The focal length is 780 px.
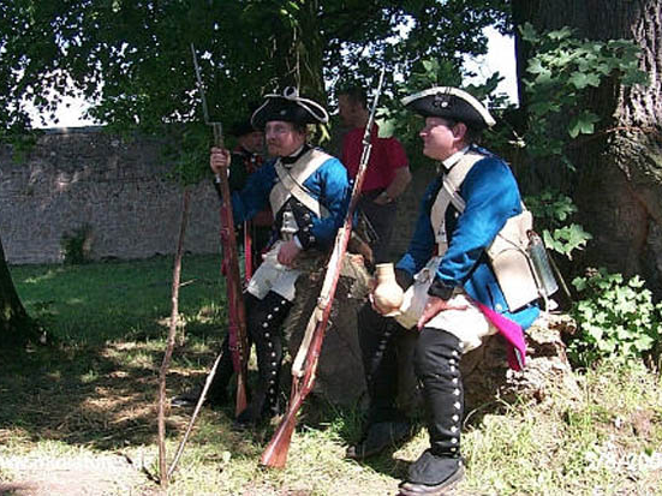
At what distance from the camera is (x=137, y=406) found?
5.34 meters

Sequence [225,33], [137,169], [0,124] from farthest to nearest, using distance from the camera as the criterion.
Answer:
[137,169] > [0,124] > [225,33]

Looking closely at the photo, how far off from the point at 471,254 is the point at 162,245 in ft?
48.9

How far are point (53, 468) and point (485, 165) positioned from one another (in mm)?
2815

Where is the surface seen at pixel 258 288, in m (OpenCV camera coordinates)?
(-0.44, 0.25, 4.71)

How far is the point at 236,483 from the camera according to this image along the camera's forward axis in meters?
3.94

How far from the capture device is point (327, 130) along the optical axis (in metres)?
6.83

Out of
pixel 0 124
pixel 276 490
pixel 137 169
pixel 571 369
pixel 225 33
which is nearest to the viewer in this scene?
pixel 276 490

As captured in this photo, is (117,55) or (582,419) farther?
(117,55)

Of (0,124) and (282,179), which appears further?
(0,124)

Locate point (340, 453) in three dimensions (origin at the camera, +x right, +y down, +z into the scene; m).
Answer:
(0.05, 1.12, 4.27)

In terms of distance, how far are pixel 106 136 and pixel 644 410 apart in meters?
15.9

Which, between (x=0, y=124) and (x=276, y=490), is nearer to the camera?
(x=276, y=490)

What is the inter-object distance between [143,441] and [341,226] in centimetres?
174

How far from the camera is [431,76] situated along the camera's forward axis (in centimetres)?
440

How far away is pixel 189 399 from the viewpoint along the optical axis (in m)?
5.27

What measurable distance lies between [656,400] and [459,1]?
6603 millimetres

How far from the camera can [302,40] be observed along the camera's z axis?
22.6ft

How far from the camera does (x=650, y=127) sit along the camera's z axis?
477 centimetres

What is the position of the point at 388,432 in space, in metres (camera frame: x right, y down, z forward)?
(0.31, 0.99, 4.17)

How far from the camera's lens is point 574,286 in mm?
4911

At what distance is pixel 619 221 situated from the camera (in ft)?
16.0

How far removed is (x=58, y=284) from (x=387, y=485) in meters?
11.7
